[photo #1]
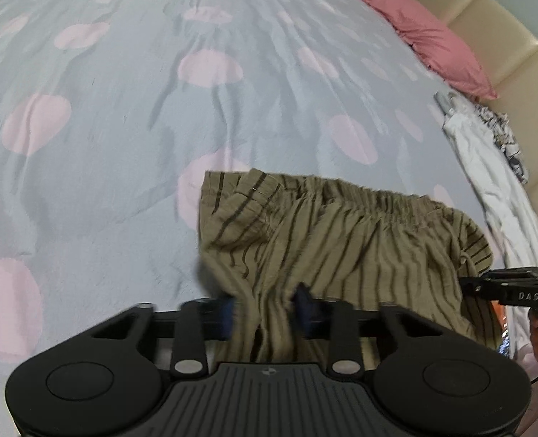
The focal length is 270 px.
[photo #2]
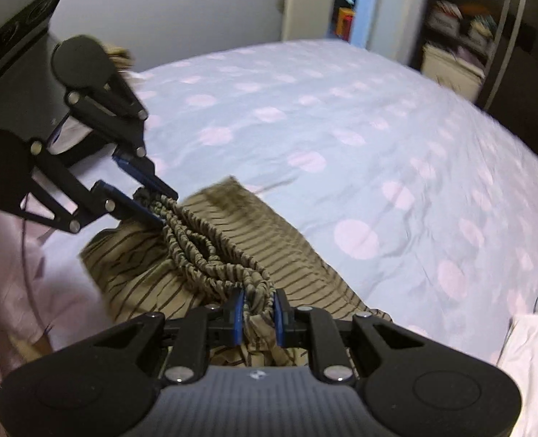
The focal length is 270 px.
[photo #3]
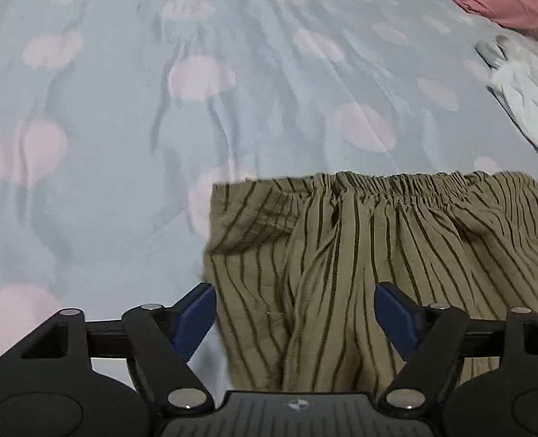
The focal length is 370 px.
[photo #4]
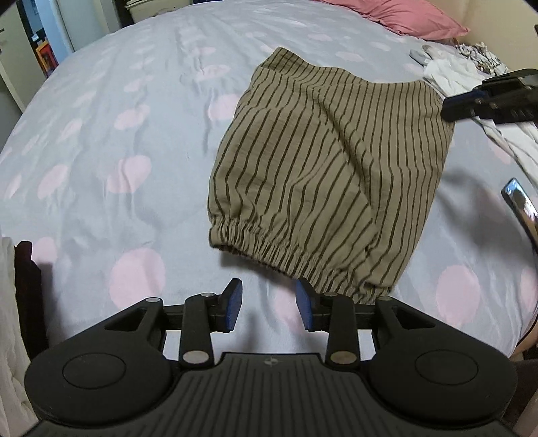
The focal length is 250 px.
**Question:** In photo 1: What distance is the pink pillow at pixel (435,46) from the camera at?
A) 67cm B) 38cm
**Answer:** A) 67cm

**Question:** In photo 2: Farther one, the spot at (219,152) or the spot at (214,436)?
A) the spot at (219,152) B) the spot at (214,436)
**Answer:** A) the spot at (219,152)

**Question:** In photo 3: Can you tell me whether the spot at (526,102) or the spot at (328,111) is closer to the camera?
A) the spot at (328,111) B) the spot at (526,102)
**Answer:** A) the spot at (328,111)

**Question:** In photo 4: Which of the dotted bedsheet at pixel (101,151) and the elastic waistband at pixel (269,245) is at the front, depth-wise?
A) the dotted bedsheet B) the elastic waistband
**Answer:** B) the elastic waistband

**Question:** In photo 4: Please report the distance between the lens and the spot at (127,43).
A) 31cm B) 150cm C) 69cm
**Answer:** C) 69cm

